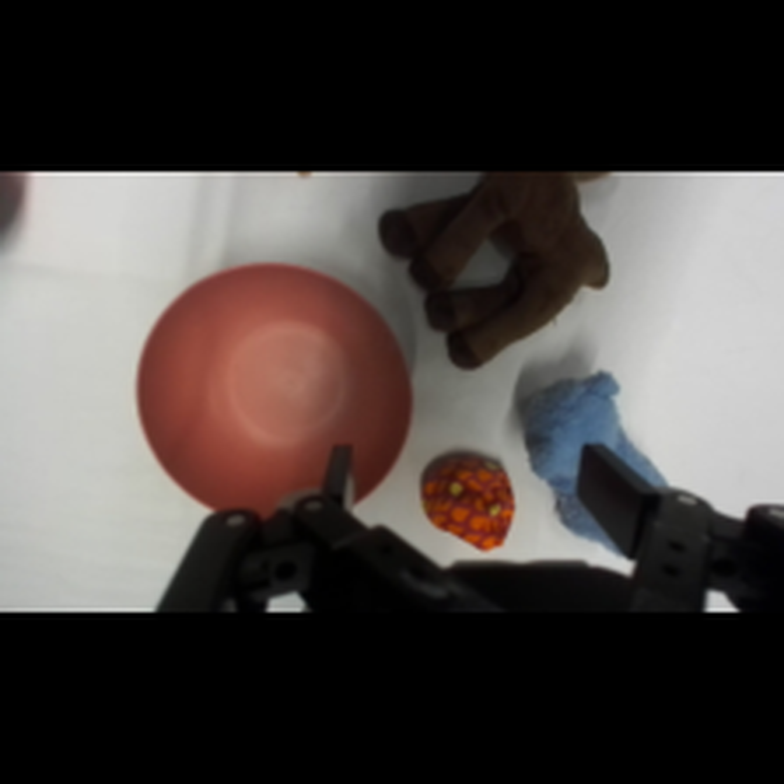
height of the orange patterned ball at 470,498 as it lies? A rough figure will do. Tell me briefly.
The orange patterned ball at 470,498 stands 2 inches high.
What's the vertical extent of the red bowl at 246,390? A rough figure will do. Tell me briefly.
The red bowl at 246,390 rises 2 inches from the tabletop.
